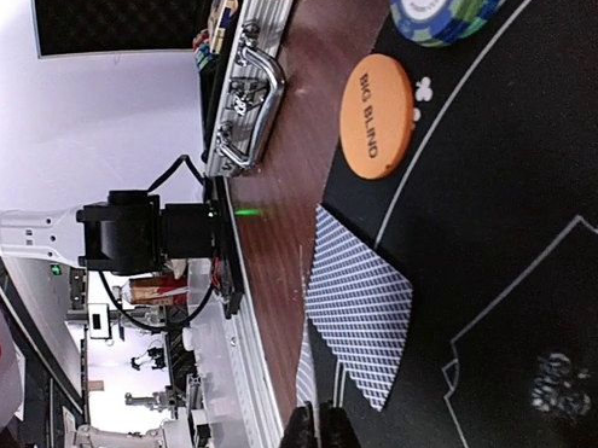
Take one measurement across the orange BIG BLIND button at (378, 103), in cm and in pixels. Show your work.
Actual span ≈ 4.7 cm
Endpoints: (372, 179), (382, 56)
Span in the image = √((382 - 372)² + (179 - 56)²) = 123 px
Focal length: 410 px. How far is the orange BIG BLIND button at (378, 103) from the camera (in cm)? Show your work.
Distance = focal length · actual span / span in the image = 410 · 4.7 / 123 = 15.7 cm
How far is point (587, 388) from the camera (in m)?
0.072
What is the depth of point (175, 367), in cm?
307.7
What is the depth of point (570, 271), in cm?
8.0
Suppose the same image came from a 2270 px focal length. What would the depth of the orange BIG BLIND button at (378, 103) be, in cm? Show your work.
Distance = focal length · actual span / span in the image = 2270 · 4.7 / 123 = 86.7 cm
